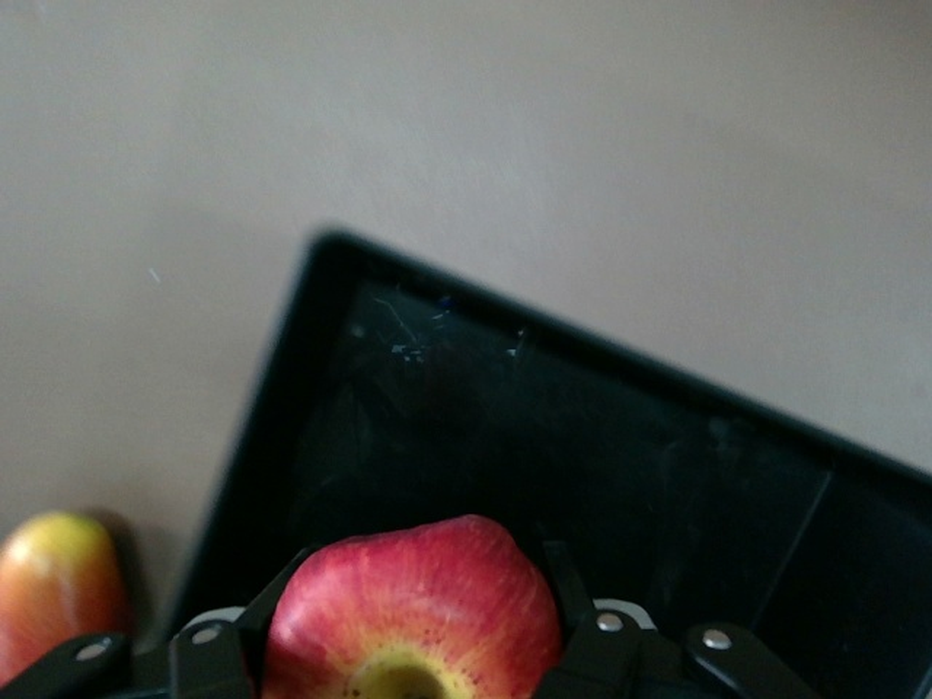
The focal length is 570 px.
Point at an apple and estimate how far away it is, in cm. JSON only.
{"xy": [434, 610], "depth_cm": 11.9}
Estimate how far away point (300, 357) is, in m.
0.26
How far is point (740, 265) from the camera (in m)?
0.32
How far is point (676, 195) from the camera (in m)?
0.32
